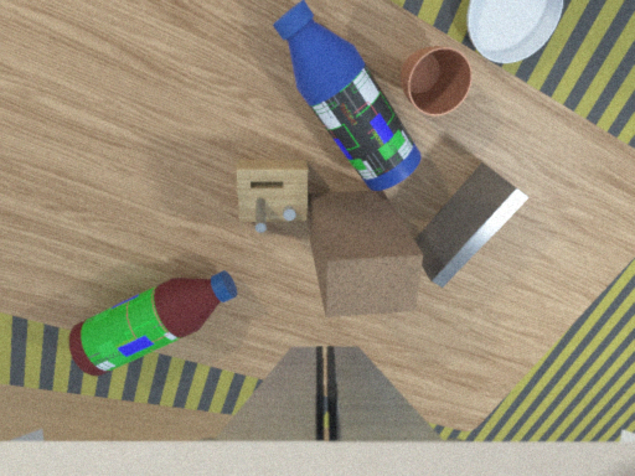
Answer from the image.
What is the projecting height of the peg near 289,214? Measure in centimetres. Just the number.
0.8
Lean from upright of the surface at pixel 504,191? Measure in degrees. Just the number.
1
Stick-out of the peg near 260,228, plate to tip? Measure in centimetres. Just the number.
5.2
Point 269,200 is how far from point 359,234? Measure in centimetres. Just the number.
9.7
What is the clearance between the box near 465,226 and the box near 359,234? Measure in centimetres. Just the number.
3.8
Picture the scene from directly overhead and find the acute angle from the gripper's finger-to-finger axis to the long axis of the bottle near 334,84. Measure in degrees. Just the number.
54
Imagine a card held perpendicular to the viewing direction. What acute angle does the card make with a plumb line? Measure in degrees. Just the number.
60
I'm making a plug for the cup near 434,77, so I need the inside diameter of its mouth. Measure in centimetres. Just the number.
5.0
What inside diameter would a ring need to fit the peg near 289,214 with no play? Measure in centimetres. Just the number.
1.2
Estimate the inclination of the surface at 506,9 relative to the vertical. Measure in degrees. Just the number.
90
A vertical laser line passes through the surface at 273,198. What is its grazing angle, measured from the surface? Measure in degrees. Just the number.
90
